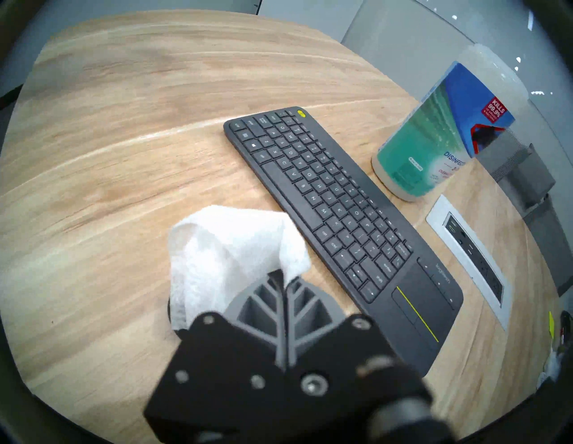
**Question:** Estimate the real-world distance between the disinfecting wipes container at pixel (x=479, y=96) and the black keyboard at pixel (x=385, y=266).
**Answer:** 213 mm

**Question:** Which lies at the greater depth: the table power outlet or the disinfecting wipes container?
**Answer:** the table power outlet

